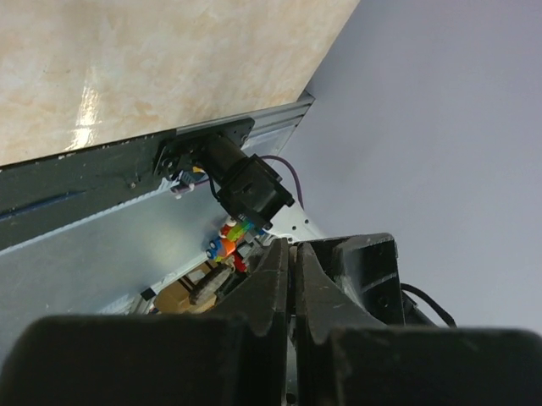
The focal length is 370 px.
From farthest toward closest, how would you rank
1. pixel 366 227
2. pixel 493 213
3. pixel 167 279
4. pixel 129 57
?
pixel 167 279
pixel 366 227
pixel 493 213
pixel 129 57

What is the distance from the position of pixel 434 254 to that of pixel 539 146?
27.8 centimetres

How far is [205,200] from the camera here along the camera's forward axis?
2.450ft

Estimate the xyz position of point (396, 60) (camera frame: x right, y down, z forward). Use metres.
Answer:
(0.230, -0.260, 0.653)

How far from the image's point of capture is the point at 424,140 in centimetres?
67.1

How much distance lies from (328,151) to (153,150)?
43.0cm

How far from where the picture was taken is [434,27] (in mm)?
599

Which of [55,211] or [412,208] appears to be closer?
[55,211]

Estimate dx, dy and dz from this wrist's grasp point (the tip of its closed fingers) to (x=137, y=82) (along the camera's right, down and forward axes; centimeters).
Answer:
(-14.1, -14.0, 22.2)

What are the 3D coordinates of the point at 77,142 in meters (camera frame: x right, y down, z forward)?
(-0.191, -0.060, 0.371)

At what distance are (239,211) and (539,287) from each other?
0.57m

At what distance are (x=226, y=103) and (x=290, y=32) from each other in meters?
0.14

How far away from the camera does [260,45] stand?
1.586 feet

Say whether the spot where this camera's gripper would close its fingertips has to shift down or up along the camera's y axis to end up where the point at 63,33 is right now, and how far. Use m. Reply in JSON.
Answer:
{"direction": "up", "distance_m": 0.145}

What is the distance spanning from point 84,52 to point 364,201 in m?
0.61

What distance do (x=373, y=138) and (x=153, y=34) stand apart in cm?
50.2

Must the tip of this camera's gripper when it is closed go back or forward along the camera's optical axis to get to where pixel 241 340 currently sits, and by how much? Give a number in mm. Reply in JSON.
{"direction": "back", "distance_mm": 113}

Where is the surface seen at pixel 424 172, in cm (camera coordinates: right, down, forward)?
(29.7, -6.0, 69.0)

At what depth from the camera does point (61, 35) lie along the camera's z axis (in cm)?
27.6

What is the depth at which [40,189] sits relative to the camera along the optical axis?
379 millimetres

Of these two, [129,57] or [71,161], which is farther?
[71,161]

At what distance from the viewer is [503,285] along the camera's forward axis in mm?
678

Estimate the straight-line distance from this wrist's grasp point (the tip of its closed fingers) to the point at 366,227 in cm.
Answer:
68.6

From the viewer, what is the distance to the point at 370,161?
750 millimetres

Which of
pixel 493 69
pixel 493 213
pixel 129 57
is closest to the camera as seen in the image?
pixel 129 57

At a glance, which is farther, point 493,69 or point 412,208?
point 412,208

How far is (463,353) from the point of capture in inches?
1.20
